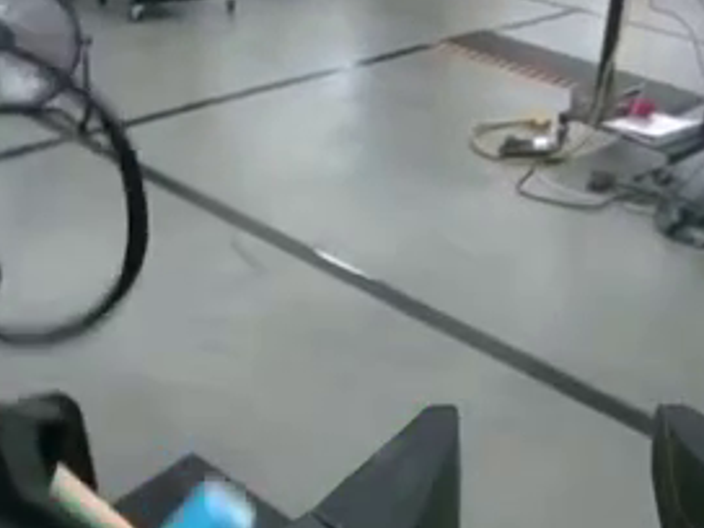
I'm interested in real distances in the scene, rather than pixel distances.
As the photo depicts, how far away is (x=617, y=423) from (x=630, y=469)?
0.524 feet

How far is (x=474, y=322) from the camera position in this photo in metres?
2.268

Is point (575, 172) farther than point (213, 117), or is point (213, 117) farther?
point (213, 117)

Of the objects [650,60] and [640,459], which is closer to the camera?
[640,459]

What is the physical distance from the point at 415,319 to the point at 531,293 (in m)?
0.372

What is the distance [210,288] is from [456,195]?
38.89 inches

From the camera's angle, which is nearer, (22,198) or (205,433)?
(205,433)

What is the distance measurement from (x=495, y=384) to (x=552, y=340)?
0.249m

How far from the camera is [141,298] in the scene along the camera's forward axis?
2.368 meters

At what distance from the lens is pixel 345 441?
187.4cm

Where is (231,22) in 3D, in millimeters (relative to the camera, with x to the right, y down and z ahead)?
(-618, -1291, 4670)

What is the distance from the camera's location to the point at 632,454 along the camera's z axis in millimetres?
1818

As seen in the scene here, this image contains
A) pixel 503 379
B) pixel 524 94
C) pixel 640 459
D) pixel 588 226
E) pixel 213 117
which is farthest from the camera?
pixel 524 94

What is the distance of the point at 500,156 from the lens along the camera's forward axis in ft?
10.653

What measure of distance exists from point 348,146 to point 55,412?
9.079ft

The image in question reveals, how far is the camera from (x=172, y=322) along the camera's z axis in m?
2.268

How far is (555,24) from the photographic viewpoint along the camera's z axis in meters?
4.924

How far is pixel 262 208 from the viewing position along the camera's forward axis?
2.828 metres

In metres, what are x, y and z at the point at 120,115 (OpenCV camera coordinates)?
(-0.884, -0.579, 3.470)

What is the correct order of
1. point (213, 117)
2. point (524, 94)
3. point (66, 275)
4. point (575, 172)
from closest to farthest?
point (66, 275), point (575, 172), point (213, 117), point (524, 94)

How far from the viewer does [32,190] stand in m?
2.919

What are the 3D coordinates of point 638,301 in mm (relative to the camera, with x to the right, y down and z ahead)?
(835, 109, 2359)

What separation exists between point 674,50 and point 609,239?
71.13 inches
